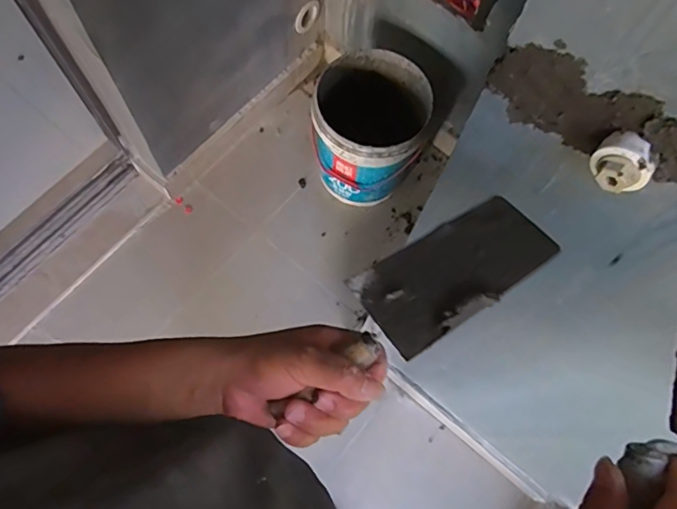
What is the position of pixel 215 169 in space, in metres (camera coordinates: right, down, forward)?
(-0.397, -0.275, 1.669)

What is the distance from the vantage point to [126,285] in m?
1.562

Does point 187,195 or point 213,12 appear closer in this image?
point 213,12

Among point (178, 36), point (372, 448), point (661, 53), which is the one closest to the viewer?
point (661, 53)

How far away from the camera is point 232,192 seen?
5.384 ft

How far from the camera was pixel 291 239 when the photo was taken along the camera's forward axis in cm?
163.6

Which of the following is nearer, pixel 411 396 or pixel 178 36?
pixel 178 36

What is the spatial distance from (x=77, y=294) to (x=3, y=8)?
1.103 meters

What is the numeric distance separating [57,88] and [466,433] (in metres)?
1.677

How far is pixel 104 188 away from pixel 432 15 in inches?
42.84

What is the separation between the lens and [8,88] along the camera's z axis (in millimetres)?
1763

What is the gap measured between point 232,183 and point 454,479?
42.45 inches

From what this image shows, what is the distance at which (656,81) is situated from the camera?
301mm

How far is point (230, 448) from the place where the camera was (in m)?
0.400

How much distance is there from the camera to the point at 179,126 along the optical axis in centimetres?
138.5

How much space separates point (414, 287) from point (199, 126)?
1239 millimetres

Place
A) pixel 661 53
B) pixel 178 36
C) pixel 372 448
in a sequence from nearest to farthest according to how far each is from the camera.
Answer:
pixel 661 53, pixel 178 36, pixel 372 448

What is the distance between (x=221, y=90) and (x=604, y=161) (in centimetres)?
125.0

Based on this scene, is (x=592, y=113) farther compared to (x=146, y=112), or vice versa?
(x=146, y=112)

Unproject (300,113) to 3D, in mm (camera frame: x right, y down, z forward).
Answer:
(-125, -470, 1732)

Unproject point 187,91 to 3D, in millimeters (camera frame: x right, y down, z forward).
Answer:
(-388, -419, 1336)

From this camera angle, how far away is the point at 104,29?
1.033 m

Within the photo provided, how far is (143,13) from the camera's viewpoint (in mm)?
1093
